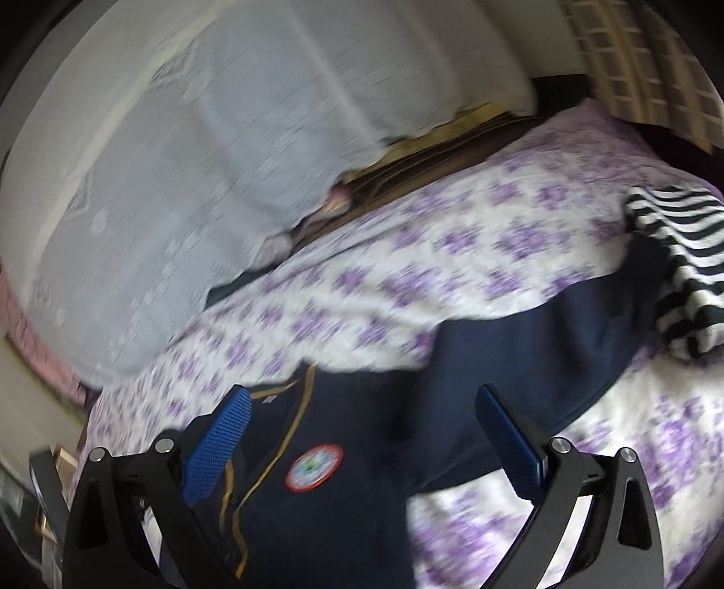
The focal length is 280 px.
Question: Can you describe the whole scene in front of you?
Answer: I see a dark long-sleeved garment spread out on a floral cover, with my gripper's fingers at the bottom of the view. Behind it is a large pale cloth with lacy patterns draped over something, and a striped fabric item sits at the right. Part of a checked cloth hangs in the upper right corner.

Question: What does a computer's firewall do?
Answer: Filters network traffic

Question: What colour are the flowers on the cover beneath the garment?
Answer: The flowers are purple.

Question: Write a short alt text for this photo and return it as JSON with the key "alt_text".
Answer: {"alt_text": "A dark garment with a round badge laid out on a floral bedspread, seen between two gripper fingers"}

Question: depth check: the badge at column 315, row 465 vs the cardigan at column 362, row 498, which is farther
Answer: The badge

